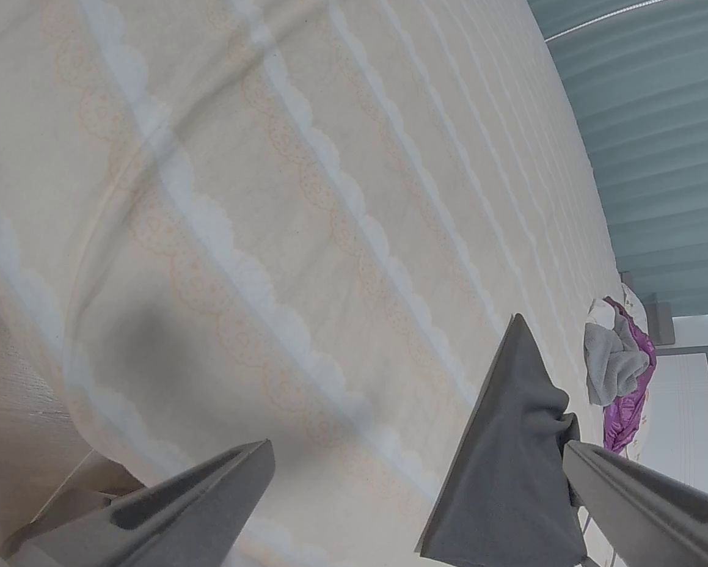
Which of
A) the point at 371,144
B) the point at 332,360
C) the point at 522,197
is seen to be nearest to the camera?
the point at 332,360

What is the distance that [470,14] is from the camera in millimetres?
358

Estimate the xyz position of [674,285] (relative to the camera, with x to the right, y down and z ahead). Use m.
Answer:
(1.808, -0.011, 1.230)

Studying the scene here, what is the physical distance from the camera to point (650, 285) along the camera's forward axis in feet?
4.397

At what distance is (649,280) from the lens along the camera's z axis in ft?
4.380

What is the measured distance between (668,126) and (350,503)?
1.771m

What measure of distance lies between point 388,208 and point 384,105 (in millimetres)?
79

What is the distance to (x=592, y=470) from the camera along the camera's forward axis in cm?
6.1

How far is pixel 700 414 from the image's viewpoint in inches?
30.95

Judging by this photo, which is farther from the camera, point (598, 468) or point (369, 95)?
point (369, 95)

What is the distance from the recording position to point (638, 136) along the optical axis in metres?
1.008

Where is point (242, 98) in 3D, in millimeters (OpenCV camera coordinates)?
(-57, -89, 143)

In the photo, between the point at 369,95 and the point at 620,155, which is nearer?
the point at 369,95

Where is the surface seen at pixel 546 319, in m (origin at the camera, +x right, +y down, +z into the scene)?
(0.247, 0.046, 0.358)

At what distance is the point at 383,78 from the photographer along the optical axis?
0.694 ft

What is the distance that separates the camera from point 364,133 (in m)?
0.193

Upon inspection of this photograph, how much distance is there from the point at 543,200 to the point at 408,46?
0.311 metres

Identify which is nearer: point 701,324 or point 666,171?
point 666,171

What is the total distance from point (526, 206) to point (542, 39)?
1046 millimetres

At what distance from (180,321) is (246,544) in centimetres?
10.1

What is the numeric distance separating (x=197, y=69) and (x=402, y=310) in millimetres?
169

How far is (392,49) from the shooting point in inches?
8.82

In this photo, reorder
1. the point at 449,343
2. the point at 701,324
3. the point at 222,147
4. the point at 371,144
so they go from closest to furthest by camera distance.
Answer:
1. the point at 222,147
2. the point at 371,144
3. the point at 449,343
4. the point at 701,324
